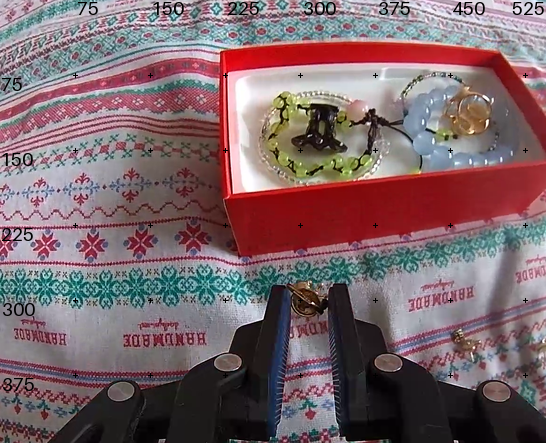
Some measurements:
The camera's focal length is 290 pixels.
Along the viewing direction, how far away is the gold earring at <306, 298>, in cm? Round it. 12
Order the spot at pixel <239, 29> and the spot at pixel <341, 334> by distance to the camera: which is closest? spot at pixel <341, 334>
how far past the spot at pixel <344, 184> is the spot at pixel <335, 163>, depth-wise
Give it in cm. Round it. 2
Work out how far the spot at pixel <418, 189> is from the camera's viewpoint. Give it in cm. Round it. 14
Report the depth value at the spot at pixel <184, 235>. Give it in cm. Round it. 17
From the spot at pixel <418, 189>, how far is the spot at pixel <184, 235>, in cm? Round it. 11
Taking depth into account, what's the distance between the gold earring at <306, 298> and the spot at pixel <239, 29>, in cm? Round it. 22
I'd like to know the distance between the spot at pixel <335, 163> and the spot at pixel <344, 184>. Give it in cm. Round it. 3
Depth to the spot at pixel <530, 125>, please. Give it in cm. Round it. 16
